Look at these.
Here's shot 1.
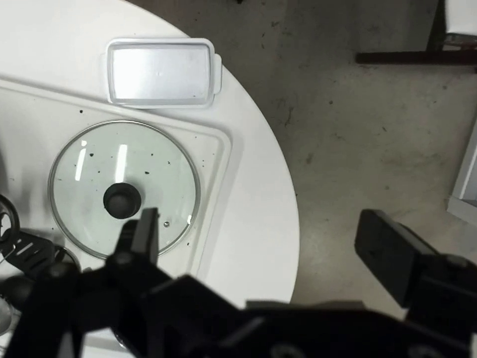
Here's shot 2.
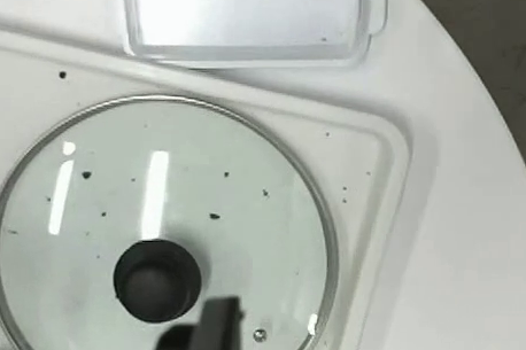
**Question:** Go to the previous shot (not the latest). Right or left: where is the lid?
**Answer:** left

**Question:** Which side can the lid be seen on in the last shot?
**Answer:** left

